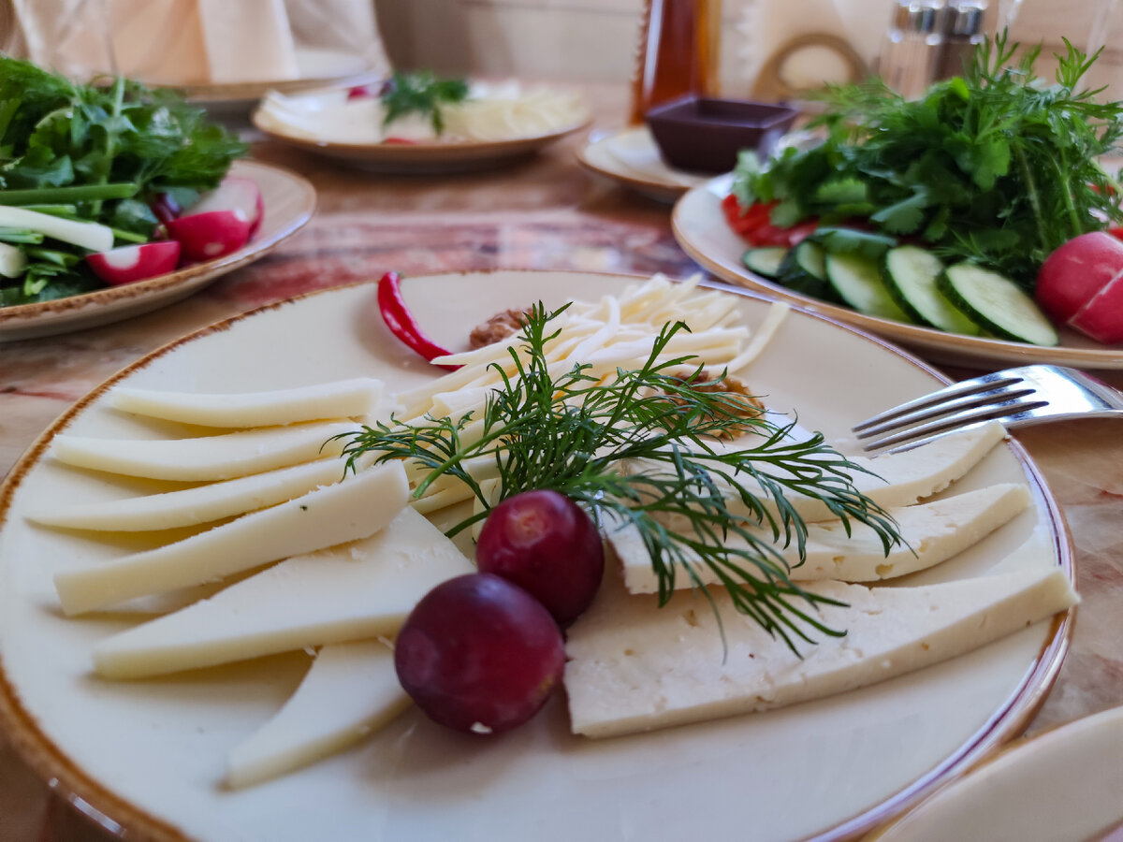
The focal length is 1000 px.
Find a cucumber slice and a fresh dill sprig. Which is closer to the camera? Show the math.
Cucumber slice: at (996, 304), depth ≈ 30.4 cm
Fresh dill sprig: at (669, 479), depth ≈ 19.3 cm
Comparison: 19.3 < 30.4
Closer to the camera: fresh dill sprig
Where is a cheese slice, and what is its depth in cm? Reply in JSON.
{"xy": [758, 666], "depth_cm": 18.0}
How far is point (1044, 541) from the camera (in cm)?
19.9
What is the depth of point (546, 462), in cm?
20.6
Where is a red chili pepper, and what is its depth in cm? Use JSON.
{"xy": [405, 320], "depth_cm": 29.6}
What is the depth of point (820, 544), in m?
0.195
